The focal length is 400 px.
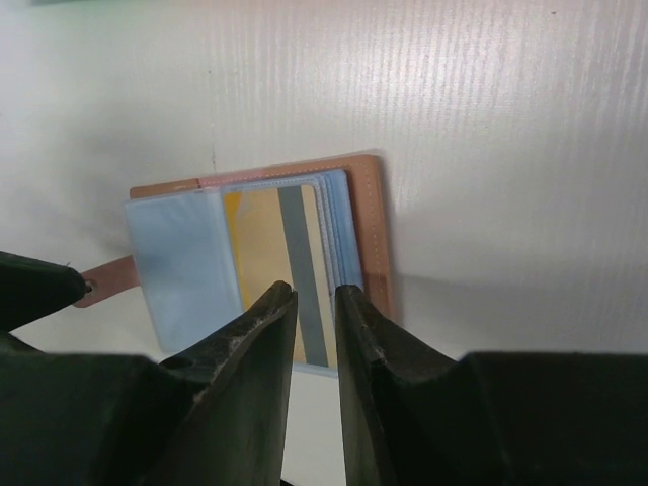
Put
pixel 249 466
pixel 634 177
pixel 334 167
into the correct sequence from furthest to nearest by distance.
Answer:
1. pixel 334 167
2. pixel 634 177
3. pixel 249 466

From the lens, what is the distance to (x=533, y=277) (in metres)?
0.146

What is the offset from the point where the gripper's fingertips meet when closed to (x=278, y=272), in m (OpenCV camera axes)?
(-0.018, -0.003, 0.041)

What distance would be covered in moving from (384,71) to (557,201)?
8.0 centimetres

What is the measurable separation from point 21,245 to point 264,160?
0.877ft

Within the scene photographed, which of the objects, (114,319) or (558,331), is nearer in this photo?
(558,331)

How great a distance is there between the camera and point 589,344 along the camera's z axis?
0.141 metres

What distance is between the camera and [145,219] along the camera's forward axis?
22.9cm

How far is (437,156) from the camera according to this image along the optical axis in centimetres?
15.2

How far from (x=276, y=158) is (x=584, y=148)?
122 mm

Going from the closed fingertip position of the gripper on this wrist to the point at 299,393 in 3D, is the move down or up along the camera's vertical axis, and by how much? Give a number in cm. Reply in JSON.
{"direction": "down", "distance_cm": 6.5}

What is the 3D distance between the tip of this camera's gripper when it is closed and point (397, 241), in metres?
0.043

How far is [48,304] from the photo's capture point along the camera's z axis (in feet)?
0.610

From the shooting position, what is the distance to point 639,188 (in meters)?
0.124

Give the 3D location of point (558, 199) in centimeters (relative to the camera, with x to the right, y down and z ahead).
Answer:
(8.2, -1.4, 13.6)

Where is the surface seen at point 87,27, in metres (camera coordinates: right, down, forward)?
(-0.136, -0.124, 0.229)

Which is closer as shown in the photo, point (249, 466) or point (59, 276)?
point (249, 466)

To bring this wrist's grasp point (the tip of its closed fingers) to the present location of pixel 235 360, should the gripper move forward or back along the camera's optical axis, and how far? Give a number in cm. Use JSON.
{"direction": "back", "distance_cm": 7.6}

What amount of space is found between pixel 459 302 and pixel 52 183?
0.945 ft

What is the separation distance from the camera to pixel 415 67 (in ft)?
0.486

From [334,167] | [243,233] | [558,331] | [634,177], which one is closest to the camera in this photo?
[634,177]

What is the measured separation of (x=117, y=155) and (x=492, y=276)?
0.726ft

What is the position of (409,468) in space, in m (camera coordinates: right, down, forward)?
(0.010, 0.026, 0.045)

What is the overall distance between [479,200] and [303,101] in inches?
3.36

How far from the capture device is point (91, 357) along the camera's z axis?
3.3 cm

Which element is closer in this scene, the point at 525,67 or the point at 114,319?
the point at 525,67

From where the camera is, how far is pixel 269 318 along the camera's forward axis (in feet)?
0.331
